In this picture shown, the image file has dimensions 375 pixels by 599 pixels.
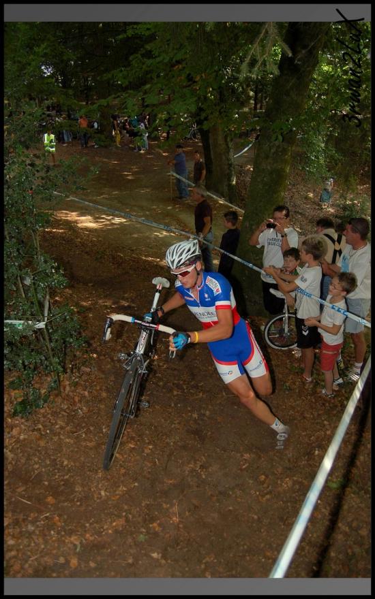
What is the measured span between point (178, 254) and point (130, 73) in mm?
5573

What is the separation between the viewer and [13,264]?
5020mm

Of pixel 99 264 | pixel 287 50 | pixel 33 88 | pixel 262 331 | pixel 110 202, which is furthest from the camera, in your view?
pixel 110 202

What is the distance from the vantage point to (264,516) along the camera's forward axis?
4.66 metres

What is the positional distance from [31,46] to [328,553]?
12.6 metres

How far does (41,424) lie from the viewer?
5.25 m

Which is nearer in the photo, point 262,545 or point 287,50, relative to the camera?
point 262,545

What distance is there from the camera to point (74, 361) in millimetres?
6035

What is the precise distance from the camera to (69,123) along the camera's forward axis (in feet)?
28.0

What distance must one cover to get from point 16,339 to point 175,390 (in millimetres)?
2249

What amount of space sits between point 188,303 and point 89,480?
2135 mm

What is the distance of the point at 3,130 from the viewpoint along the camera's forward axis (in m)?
4.50

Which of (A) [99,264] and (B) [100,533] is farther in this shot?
(A) [99,264]

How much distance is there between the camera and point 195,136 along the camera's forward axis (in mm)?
27828

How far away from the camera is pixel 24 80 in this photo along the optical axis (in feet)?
16.4

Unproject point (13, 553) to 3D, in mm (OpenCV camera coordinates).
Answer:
(-1541, 2255, 4023)

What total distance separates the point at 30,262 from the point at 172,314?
2.55 m

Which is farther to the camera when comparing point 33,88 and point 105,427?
point 33,88

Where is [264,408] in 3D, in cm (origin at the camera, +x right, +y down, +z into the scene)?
(91, 129, 537)

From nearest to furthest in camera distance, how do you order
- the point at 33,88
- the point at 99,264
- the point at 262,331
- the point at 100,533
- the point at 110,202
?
the point at 100,533 < the point at 33,88 < the point at 262,331 < the point at 99,264 < the point at 110,202

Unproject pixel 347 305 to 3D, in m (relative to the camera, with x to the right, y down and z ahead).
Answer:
(2.24, 0.09, 6.36)

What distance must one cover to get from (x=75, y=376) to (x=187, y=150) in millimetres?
21925

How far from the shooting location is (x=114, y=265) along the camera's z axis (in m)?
9.66
